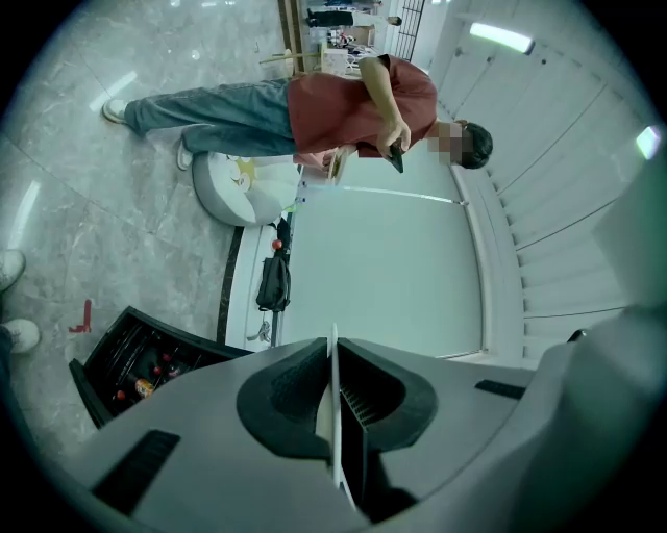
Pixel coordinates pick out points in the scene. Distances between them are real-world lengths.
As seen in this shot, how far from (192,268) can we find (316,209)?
3.741 ft

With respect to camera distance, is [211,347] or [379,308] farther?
[379,308]

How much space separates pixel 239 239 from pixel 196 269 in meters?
0.451

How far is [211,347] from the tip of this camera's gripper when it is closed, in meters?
0.449

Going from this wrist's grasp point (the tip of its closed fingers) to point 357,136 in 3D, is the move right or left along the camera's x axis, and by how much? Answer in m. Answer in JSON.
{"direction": "right", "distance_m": 0.092}

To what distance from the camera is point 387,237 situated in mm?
1402

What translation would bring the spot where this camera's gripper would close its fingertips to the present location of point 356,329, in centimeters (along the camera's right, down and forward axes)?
(19.2, 48.6, 109.3)

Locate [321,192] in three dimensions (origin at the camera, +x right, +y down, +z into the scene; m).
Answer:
(-0.108, -0.725, 1.541)

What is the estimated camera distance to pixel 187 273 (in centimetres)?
76.5

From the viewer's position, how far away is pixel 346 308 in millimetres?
1249

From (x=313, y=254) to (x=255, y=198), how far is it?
0.650 meters

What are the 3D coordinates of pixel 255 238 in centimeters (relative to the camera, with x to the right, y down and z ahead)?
(-61.2, -19.1, 119.4)

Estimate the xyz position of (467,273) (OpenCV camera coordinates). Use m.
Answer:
(1.355, 0.108, 1.297)

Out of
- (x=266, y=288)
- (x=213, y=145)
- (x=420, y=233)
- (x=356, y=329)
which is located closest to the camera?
(x=213, y=145)

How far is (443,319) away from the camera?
119.5 centimetres

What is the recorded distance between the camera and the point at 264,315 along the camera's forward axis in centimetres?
110.6

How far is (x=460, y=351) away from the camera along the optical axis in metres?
1.107

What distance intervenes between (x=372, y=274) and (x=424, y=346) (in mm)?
779

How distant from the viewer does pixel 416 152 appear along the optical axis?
1727 mm

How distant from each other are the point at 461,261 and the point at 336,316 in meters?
1.344

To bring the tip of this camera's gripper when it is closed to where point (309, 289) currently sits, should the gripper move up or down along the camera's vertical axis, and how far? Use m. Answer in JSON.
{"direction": "down", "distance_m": 0.175}

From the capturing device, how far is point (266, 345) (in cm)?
108.5

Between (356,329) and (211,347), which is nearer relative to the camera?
(211,347)

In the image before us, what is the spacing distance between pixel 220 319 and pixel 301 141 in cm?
129.5

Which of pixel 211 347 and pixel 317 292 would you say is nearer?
pixel 211 347

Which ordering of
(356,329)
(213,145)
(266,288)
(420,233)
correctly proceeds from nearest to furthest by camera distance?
(213,145) < (266,288) < (356,329) < (420,233)

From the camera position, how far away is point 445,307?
1.221m
